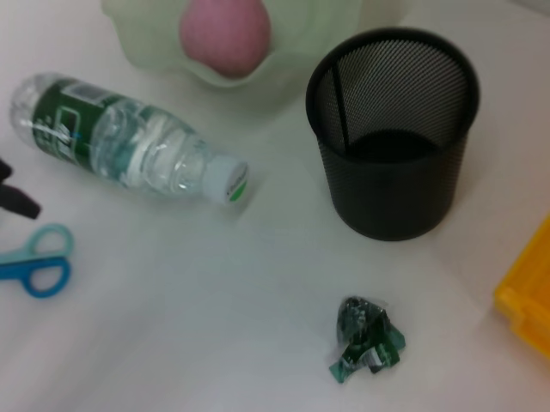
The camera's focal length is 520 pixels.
Prompt: How much distance separates the camera from the pen holder at <394, 138>? Tell me briefly.
Response: 353 millimeters.

Prompt: The spot at <394, 353> and the spot at <147, 27>: which is further from the camera? Answer in a sentence.
Response: The spot at <147, 27> is farther.

Prompt: Tell me how far into the scene the spot at <48, 299> sits, measured from the camera. Tell me briefly.
Response: About 361 millimeters from the camera.

Prompt: What depth does the camera see the spot at <289, 168> at? Answer in a sentence.
Response: It's about 367 millimeters away.

Prompt: Along the viewing direction, how far away is the spot at <198, 209>? Tell me briefly.
Response: Approximately 367 millimeters.

Prompt: What is the distance between the camera and the spot at <62, 376>? Tell me briefly.
Response: Roughly 335 millimeters.

Prompt: From this vantage point, how far off is the spot at <239, 293>? Tell me briefly.
Response: Around 335 millimeters.

